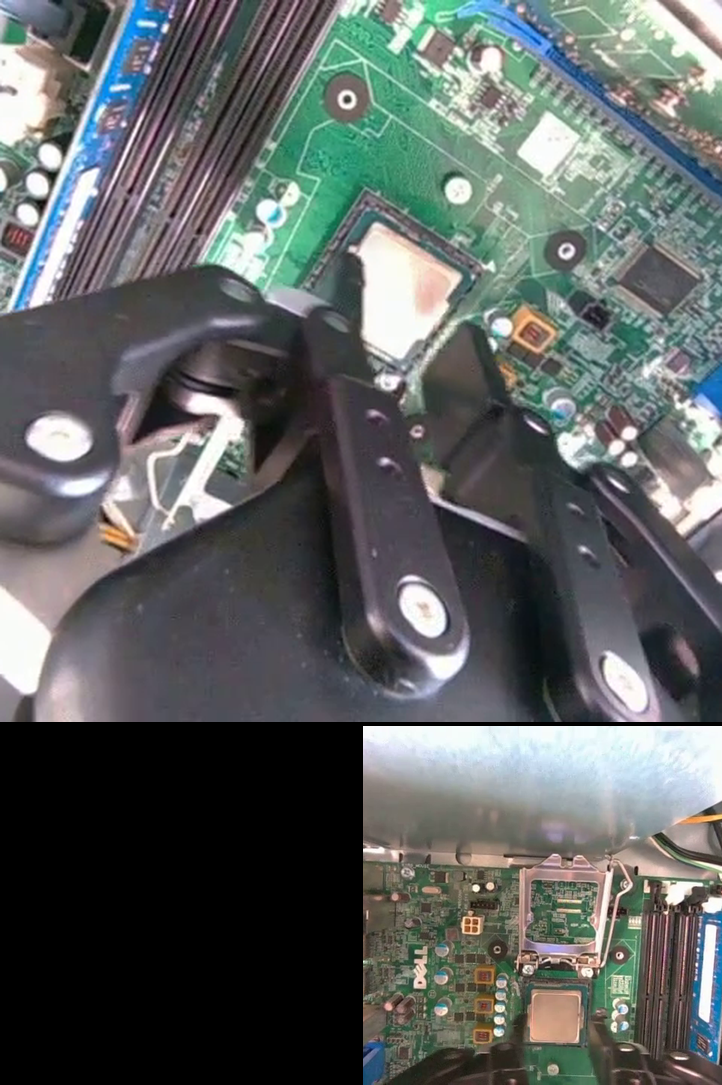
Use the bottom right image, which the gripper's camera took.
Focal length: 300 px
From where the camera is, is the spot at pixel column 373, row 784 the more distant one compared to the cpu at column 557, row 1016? no
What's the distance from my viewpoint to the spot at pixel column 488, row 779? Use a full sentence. The spot at pixel column 488, row 779 appears at a camera distance of 62 mm.
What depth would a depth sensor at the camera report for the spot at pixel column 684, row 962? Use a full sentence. The spot at pixel column 684, row 962 has a depth from the camera of 178 mm.
